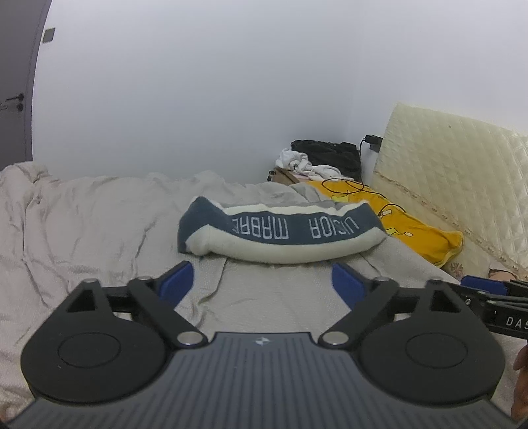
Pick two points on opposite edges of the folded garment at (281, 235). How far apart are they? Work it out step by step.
True size ~ 14.4 cm
Endpoints: (281, 264), (283, 206)
Size in pixels = sqrt((283 - 281)**2 + (264 - 206)**2) = 58 px
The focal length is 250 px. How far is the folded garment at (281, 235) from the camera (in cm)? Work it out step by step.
Distance from the camera = focal length * true size / size in pixels = 250 * 14.4 / 58 = 62.1 cm
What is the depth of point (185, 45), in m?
0.973
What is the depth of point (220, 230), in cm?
53.9
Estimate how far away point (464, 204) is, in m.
0.592
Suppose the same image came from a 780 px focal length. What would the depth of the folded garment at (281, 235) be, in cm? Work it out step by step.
Distance from the camera = focal length * true size / size in pixels = 780 * 14.4 / 58 = 193.7 cm
